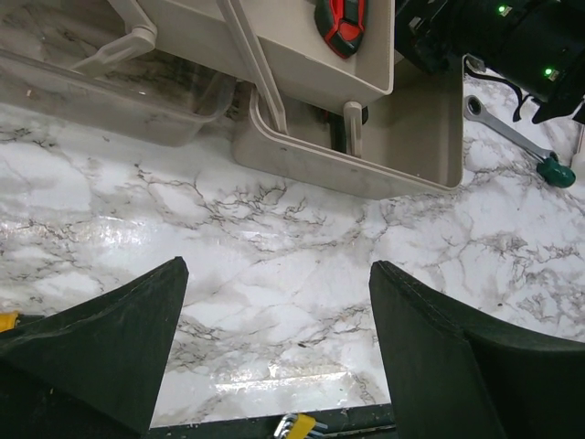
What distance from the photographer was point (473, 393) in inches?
2.56

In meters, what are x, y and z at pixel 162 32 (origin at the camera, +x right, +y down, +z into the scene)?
(-0.075, -0.108, 0.200)

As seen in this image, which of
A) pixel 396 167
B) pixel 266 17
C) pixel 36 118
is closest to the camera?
pixel 266 17

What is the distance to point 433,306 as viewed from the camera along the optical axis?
92 millimetres

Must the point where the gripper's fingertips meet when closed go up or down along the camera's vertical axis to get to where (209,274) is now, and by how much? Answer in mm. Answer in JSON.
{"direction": "down", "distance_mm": 29}

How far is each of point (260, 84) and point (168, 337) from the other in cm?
16.8

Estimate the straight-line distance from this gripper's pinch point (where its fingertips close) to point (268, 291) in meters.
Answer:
0.212

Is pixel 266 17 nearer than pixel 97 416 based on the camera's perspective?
No

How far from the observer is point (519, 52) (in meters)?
0.256

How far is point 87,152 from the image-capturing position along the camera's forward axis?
0.996ft

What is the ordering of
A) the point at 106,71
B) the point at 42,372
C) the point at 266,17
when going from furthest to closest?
the point at 266,17, the point at 106,71, the point at 42,372

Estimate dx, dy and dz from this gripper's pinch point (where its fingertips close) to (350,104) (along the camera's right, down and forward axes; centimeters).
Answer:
(4.5, -10.2, 9.9)

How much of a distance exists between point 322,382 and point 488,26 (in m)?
0.347

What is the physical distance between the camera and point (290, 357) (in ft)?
1.160

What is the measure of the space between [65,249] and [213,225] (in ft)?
0.402

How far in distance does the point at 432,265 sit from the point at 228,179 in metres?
0.279

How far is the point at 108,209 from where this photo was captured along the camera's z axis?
304 mm

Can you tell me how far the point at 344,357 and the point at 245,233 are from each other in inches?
6.63

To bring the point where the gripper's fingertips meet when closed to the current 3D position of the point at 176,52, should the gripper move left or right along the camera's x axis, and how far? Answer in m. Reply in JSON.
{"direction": "left", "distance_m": 0.066}

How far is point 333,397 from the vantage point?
367 mm

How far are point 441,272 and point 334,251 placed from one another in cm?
16.3

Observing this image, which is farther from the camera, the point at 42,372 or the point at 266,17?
the point at 266,17

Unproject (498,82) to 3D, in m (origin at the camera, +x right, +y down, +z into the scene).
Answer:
(0.337, -0.233, 0.586)

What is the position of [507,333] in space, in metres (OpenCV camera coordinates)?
(0.044, 0.023, 0.074)

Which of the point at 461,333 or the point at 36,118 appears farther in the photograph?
the point at 36,118

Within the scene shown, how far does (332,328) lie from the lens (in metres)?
0.379

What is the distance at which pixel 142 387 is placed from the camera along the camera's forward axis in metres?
0.105
